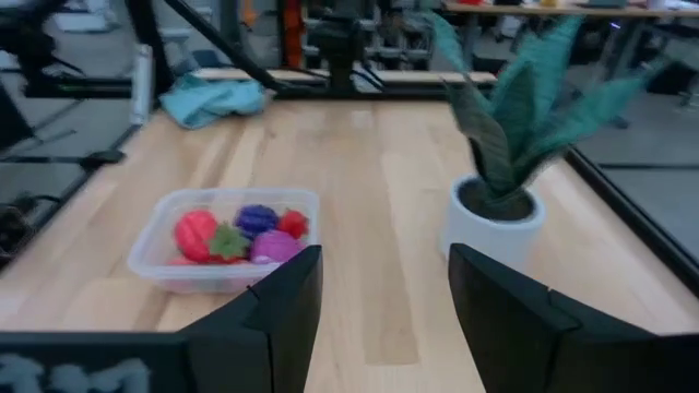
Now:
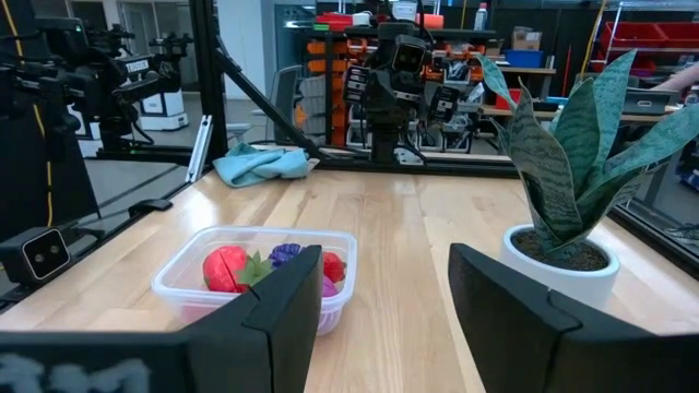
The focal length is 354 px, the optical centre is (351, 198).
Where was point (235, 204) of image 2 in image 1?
[192, 150]
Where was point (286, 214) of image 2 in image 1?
[247, 159]
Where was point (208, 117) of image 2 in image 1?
[147, 48]
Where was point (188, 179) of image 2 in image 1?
[135, 121]
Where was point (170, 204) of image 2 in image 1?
[122, 155]
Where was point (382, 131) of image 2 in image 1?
[338, 58]
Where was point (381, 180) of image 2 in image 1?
[339, 111]
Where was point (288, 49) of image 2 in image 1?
out of view
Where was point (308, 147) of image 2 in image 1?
[262, 79]
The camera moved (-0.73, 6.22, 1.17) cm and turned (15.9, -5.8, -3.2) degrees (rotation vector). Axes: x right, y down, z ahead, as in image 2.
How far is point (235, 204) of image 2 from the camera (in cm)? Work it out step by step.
In image 1: (192, 150)
Lens distortion: small
Without the rotation = (192, 150) rotated by (-15.9, 5.8, 3.2) degrees = (234, 241)
Parallax in y = 241 - 204 = 37 px
Pixels from centre = 241 - 198 = 43 px
Depth = (focal length · move down - pixels from centre · move ahead) / parallax = (354 · 6.22 - 43 · 1.17) / 37 = (2201.88 - 50.31) / 37 = 2151.57 / 37 = 58.2 cm
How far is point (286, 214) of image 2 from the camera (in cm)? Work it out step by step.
In image 1: (247, 159)
Lens distortion: small
Without the rotation = (247, 159) rotated by (-15.9, 5.8, 3.2) degrees = (284, 253)
Parallax in y = 253 - 214 = 39 px
Pixels from centre = 253 - 198 = 55 px
Depth = (focal length · move down - pixels from centre · move ahead) / parallax = (354 · 6.22 - 55 · 1.17) / 39 = (2201.88 - 64.35) / 39 = 2137.53 / 39 = 54.8 cm
